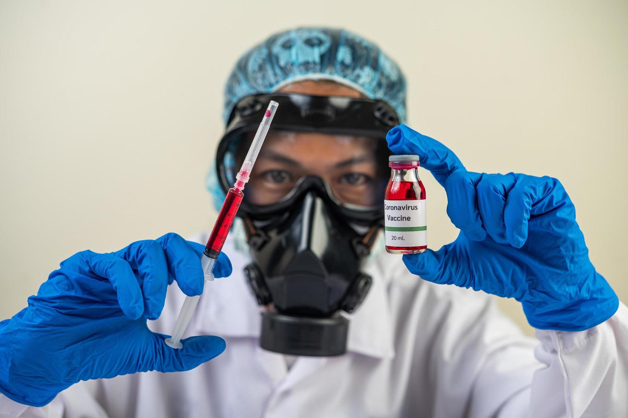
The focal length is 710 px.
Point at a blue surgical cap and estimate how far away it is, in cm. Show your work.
Location: (313, 65)
Endpoints: (226, 94), (384, 54)
Span in the image = sqrt((384 - 226)^2 + (94 - 54)^2) = 163 px
Actual span ≈ 13.5 cm
Distance = focal length * actual span / span in the image = 710 * 13.5 / 163 = 58.8 cm
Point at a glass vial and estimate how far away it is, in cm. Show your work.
Location: (405, 207)
Endpoints: (403, 156), (406, 253)
Span in the image = sqrt((406 - 403)^2 + (253 - 156)^2) = 97 px
Actual span ≈ 5.3 cm
Distance = focal length * actual span / span in the image = 710 * 5.3 / 97 = 38.8 cm
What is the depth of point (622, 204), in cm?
68.3
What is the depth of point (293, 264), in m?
0.53
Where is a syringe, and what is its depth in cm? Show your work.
Location: (224, 225)
Endpoints: (172, 346), (273, 101)
Span in the image = sqrt((273 - 172)^2 + (346 - 101)^2) = 265 px
Actual span ≈ 15.6 cm
Distance = focal length * actual span / span in the image = 710 * 15.6 / 265 = 41.8 cm
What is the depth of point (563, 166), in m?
0.68
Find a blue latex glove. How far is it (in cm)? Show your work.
Location: (510, 240)
Endpoints: (386, 136), (605, 319)
Span in the image = sqrt((605 - 386)^2 + (319 - 136)^2) = 285 px
Actual span ≈ 17.0 cm
Distance = focal length * actual span / span in the image = 710 * 17.0 / 285 = 42.4 cm
